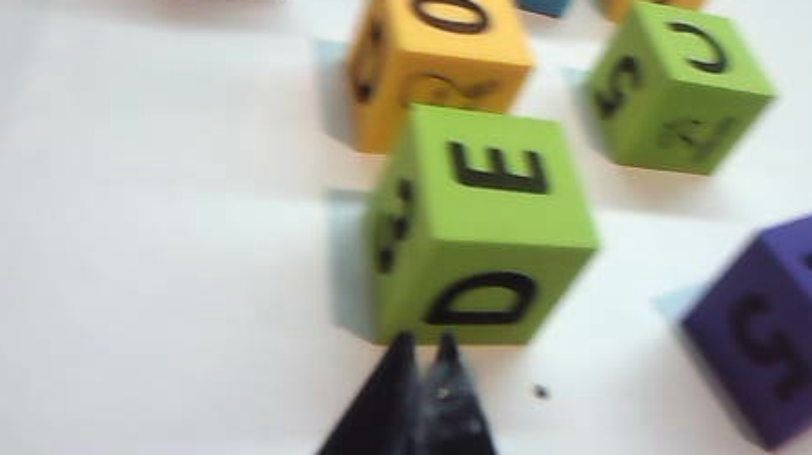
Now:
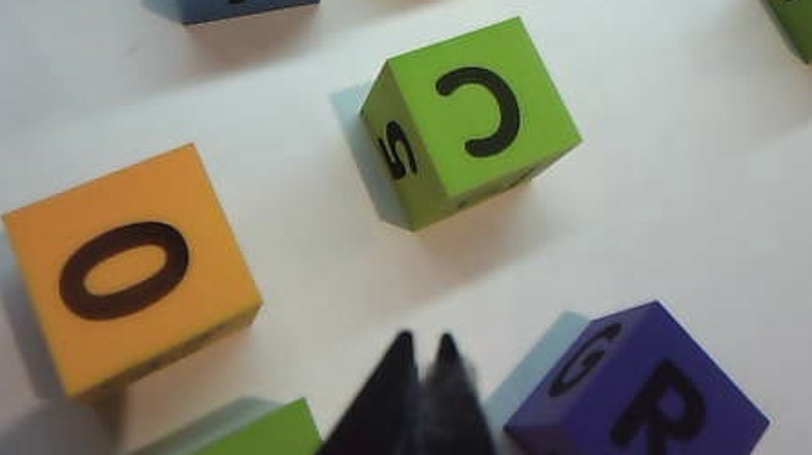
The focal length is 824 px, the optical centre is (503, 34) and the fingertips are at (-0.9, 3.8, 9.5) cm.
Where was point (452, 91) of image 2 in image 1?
[677, 32]
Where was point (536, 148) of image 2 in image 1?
[740, 81]
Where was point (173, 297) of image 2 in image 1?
[478, 38]
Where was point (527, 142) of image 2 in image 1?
[733, 75]
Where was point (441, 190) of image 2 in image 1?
[669, 76]
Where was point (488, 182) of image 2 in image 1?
[704, 88]
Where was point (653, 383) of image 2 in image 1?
out of view
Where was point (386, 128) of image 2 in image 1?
[611, 72]
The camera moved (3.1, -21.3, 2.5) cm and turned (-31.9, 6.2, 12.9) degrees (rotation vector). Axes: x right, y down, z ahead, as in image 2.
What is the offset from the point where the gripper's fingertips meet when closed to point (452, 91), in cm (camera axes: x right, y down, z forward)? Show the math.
Same point in image 1: (677, 32)
Lens distortion: small
Without the rotation = (677, 32) rotated by (31.9, -6.2, -12.9) degrees = (544, -512)
Parallax in y = -512 − 91 = -603 px
Pixels from centre = -512 − 34 = -546 px
Depth = (focal length × move down − pixels from centre × move ahead) / parallax = (824 × (-21.3) − (-546) × 2.5) / (-603) = (-17551.2 − (-1365)) / (-603) = -16186.2 / (-603) = 26.8 cm
Right of the camera = (x − centre x) × depth / focal length = (452 − 503) × 26.8 / 824 = -1.7 cm
Down from the camera = (y − centre y) × depth / focal length = (91 − 34) × 26.8 / 824 = 1.9 cm
Offset = (right, down, depth) − fingertips = (-1.7, 1.9, 26.8) − (-0.9, 3.8, 9.5) = (-0.8, -1.9, 17.3) cm
Would the fingertips close on that exact spot? no
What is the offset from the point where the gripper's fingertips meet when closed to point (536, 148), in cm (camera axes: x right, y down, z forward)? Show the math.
Same point in image 1: (740, 81)
Lens distortion: small
Without the rotation = (740, 81) rotated by (31.9, -6.2, -12.9) degrees = (621, -462)
Parallax in y = -462 − 148 = -610 px
Pixels from centre = -462 − 34 = -496 px
Depth = (focal length × move down − pixels from centre × move ahead) / parallax = (824 × (-21.3) − (-496) × 2.5) / (-610) = (-17551.2 − (-1240)) / (-610) = -16311.2 / (-610) = 26.7 cm
Right of the camera = (x − centre x) × depth / focal length = (536 − 503) × 26.7 / 824 = 1.1 cm
Down from the camera = (y − centre y) × depth / focal length = (148 − 34) × 26.7 / 824 = 3.7 cm
Offset = (right, down, depth) − fingertips = (1.1, 3.7, 26.7) − (-0.9, 3.8, 9.5) = (2.0, -0.1, 17.2) cm
Would the fingertips close on that exact spot? no
